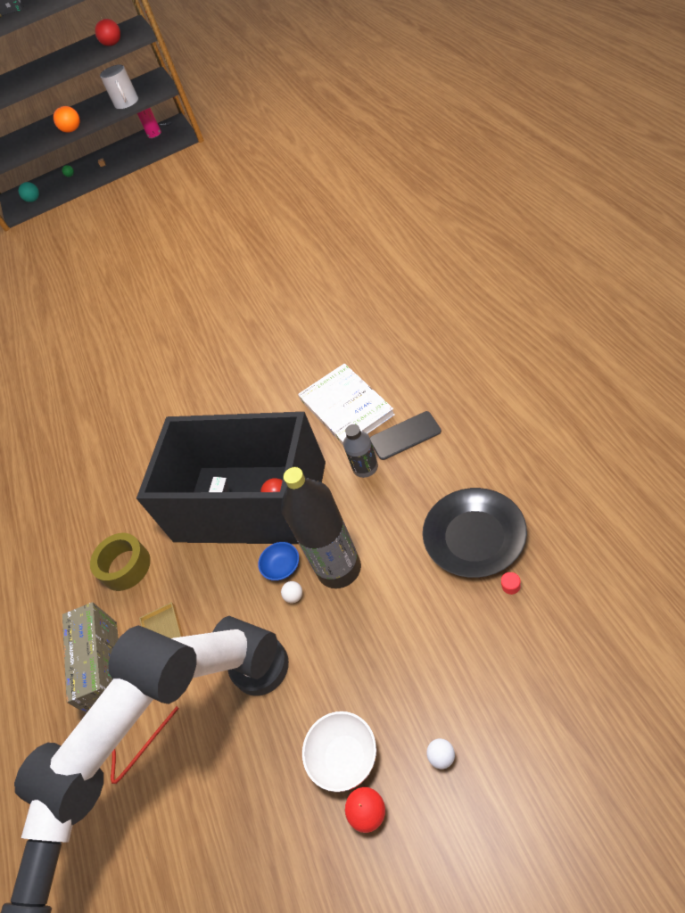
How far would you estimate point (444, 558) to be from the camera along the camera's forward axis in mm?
1260

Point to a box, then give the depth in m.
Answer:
(87, 653), 1.217 m

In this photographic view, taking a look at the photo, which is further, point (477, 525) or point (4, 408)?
point (4, 408)

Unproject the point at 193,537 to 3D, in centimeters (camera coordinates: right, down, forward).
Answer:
(-30.4, 16.4, 140.5)

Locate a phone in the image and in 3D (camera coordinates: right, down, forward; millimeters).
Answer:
[405,435], at (133, -44, 1457)

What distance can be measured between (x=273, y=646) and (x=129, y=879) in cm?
40.9

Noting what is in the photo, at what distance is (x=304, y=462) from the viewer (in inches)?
52.58

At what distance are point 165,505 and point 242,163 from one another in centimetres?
146.7

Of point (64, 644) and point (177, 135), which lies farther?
point (177, 135)

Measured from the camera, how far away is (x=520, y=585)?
1200 mm

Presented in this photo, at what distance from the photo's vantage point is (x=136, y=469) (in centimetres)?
158.6

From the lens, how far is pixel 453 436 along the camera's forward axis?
143.7cm

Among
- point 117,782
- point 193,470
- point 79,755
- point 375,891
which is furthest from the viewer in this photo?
point 193,470

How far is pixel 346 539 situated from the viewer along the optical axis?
1207mm

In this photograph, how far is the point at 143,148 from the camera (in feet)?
8.269

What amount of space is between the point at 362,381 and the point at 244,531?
448mm

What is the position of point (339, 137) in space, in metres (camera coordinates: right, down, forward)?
(-0.010, -1.048, 2.267)

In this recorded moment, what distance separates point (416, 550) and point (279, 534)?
0.878 feet

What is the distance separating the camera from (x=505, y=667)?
1.133 m
